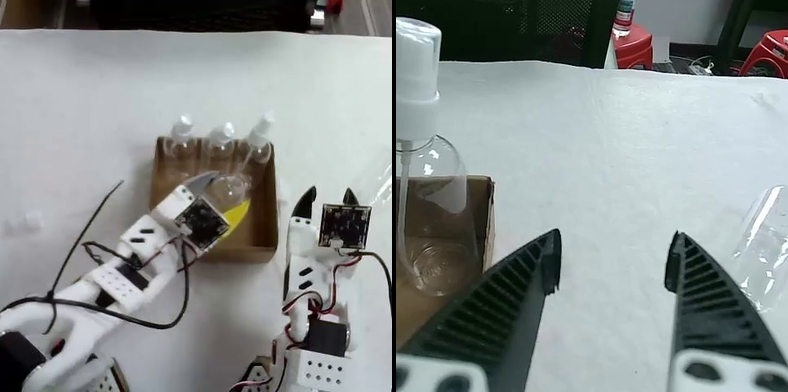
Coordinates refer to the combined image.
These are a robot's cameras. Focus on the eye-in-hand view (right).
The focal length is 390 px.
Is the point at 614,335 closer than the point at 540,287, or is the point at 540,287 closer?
the point at 540,287

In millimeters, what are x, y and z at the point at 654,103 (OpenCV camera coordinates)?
(70, -103, 440)

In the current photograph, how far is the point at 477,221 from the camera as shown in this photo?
23.8 cm

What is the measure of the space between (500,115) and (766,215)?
0.850 feet

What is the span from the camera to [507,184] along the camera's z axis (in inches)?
12.23

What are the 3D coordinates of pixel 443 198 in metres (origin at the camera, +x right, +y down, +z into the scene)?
(-0.067, 0.001, 0.175)

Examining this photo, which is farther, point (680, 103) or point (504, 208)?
point (680, 103)

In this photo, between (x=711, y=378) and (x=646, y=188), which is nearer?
(x=711, y=378)

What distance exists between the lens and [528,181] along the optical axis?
31.6 centimetres

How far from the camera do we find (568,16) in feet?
1.77

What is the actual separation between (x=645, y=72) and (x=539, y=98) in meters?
0.15

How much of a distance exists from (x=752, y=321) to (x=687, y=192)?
244 mm

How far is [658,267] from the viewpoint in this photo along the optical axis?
0.873 feet

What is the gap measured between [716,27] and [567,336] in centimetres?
218.9

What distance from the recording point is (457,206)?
0.19 m

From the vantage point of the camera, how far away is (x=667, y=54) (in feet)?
6.55

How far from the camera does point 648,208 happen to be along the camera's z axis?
1.017ft

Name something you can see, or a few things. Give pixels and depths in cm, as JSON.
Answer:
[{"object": "loose bottle", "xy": [771, 238], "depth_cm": 30.2}]
